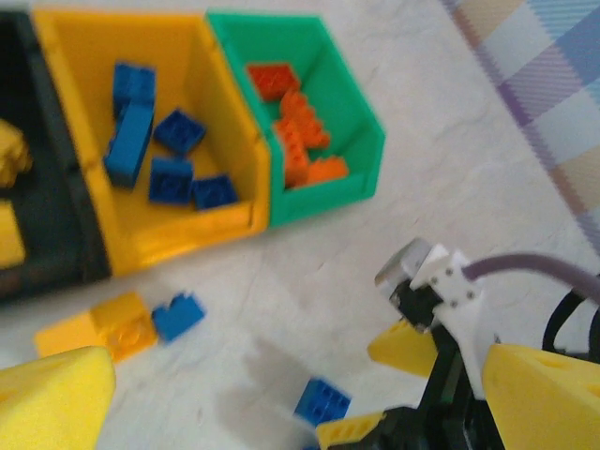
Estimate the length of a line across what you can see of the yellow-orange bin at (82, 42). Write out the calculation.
True span ≈ 12.4 cm
Edge pixels: (74, 143), (239, 91)
Span in the image = √((239 - 74)² + (143 - 91)²) = 173 px
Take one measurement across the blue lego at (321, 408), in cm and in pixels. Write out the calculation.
True span ≈ 3.1 cm
Edge pixels: (313, 425), (332, 387)
Span in the image = √((332 - 313)² + (425 - 387)²) = 42 px
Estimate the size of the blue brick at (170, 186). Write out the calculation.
True span ≈ 3.4 cm
Edge pixels: (169, 202), (173, 159)
Span in the image = √((173 - 169)² + (202 - 159)²) = 43 px
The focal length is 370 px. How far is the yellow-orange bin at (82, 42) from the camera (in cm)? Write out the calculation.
Depth = focal length · true span / span in the image = 370 · 12.4 / 173 = 26.5 cm
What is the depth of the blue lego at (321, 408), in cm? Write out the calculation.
Depth = focal length · true span / span in the image = 370 · 3.1 / 42 = 27.3 cm
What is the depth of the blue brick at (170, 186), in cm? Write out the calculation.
Depth = focal length · true span / span in the image = 370 · 3.4 / 43 = 29.3 cm
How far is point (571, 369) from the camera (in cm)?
7.4
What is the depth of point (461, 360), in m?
0.202
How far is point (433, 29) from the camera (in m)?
0.595
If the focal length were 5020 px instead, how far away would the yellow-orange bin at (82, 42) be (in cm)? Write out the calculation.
Depth = focal length · true span / span in the image = 5020 · 12.4 / 173 = 359.8 cm
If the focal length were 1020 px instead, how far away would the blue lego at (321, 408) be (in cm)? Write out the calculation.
Depth = focal length · true span / span in the image = 1020 · 3.1 / 42 = 75.3 cm
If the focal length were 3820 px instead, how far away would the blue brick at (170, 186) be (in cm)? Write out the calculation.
Depth = focal length · true span / span in the image = 3820 · 3.4 / 43 = 302.0 cm
